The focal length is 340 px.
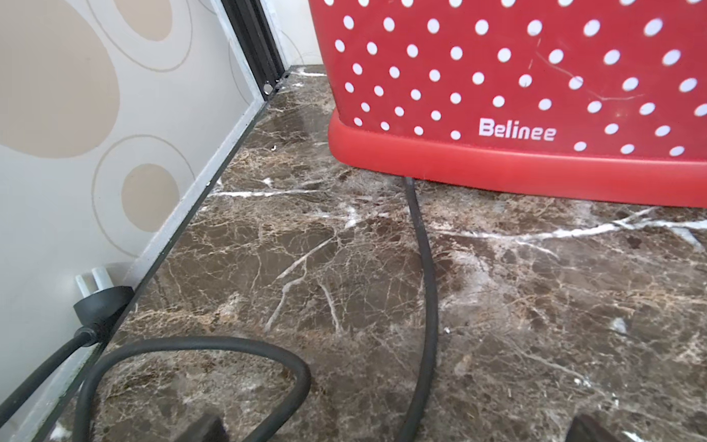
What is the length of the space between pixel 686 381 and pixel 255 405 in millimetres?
208

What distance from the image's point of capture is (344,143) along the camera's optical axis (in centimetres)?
25.6

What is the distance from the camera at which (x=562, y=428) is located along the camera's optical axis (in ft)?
0.450

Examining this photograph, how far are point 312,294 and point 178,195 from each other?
21.6 cm

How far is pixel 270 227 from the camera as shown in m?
0.260

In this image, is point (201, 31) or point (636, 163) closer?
point (636, 163)

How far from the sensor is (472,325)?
177 mm

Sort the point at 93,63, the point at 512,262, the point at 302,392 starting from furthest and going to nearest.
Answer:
the point at 93,63 → the point at 512,262 → the point at 302,392

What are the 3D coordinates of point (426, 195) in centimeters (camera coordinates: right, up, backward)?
(5.4, 1.7, -24.5)

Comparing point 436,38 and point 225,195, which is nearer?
point 436,38

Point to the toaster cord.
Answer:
(425, 279)

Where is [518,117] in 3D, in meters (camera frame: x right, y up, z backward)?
(0.093, 0.054, -0.185)

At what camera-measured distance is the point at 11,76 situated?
0.803 feet

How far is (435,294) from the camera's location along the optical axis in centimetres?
18.9

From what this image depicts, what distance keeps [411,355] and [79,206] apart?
26.5cm

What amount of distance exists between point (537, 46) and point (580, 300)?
125mm

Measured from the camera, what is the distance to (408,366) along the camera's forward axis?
0.171 metres

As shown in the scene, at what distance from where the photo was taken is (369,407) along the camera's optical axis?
164 mm
